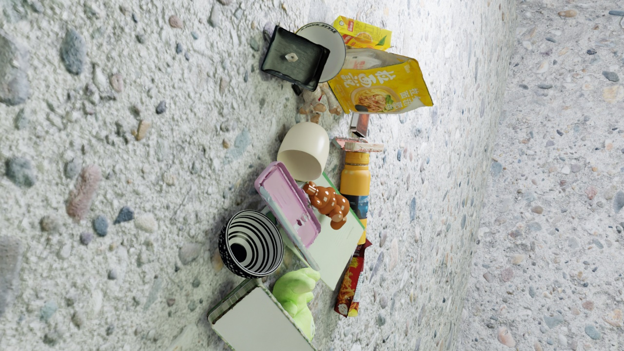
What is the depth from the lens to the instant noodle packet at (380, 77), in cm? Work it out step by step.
Edge pixels: (328, 83), (425, 84)
Real span across the line of sight: about 22.5 cm
Span in the image = sqrt((425 - 328)^2 + (84 - 83)^2) = 97 px
Focal length: about 450 px
Distance from the camera = focal length * real span / span in the image = 450 * 22.5 / 97 = 104.4 cm
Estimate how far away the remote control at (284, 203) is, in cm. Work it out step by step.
Edge pixels: (266, 180), (297, 222)
Real span across the line of sight: about 10.8 cm
Span in the image = sqrt((297 - 266)^2 + (222 - 180)^2) = 52 px
Distance from the camera = focal length * real span / span in the image = 450 * 10.8 / 52 = 93.5 cm
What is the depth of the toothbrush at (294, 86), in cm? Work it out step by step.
Edge pixels: (284, 29), (296, 95)
Real span across the line of sight: about 13.2 cm
Span in the image = sqrt((296 - 284)^2 + (95 - 29)^2) = 67 px
Distance from the camera = focal length * real span / span in the image = 450 * 13.2 / 67 = 88.7 cm
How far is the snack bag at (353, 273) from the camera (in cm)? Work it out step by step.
Edge pixels: (366, 238), (351, 316)
Real span across the line of sight: about 21.2 cm
Span in the image = sqrt((366 - 351)^2 + (316 - 238)^2) = 79 px
Distance from the camera = focal length * real span / span in the image = 450 * 21.2 / 79 = 120.8 cm
